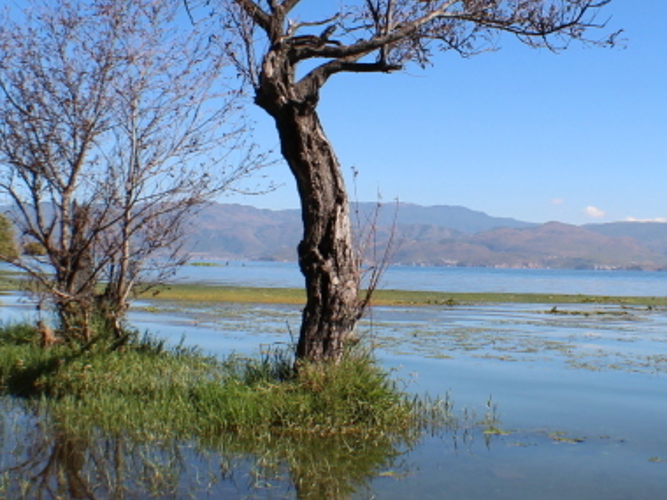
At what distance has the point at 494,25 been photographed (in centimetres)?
1227

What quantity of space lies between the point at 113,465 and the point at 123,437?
4.53 feet

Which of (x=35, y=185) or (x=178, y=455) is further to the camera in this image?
(x=35, y=185)

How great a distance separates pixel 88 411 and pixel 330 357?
3.15m

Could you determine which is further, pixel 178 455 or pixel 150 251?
pixel 150 251

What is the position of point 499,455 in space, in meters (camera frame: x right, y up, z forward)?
(1.99, -2.40, 10.76)

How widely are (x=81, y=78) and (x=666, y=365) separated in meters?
13.9

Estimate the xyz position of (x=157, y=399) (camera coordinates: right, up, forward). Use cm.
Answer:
(-226, -192, 1241)

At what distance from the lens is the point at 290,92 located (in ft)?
39.8

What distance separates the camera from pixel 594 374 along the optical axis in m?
18.6

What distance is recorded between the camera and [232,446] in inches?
416

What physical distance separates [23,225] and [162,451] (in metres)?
6.16

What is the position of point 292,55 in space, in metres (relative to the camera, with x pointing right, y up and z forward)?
(-0.52, 2.66, 12.28)

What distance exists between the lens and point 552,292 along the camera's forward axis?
231 feet

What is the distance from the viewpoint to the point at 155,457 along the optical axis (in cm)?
1009

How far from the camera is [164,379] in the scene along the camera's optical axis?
13195 mm

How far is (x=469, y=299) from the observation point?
5366 centimetres

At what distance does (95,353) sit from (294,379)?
359 cm

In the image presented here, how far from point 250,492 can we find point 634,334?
23.2m

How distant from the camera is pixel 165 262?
614 inches
